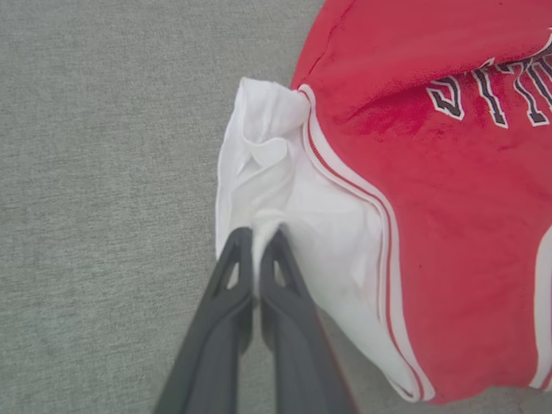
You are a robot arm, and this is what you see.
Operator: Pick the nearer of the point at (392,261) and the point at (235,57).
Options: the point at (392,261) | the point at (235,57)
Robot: the point at (392,261)
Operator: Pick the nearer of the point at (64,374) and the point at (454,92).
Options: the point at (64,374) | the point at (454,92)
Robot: the point at (64,374)
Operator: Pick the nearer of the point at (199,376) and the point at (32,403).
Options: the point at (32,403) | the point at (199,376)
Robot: the point at (199,376)
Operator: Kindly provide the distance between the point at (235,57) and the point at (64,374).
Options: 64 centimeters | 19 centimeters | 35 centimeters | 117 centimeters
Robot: 19 centimeters
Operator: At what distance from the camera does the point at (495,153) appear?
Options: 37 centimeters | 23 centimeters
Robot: 23 centimeters
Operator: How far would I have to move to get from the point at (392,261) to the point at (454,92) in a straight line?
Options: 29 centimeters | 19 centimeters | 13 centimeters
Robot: 13 centimeters
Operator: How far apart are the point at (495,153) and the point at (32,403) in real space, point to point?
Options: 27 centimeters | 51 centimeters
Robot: 27 centimeters
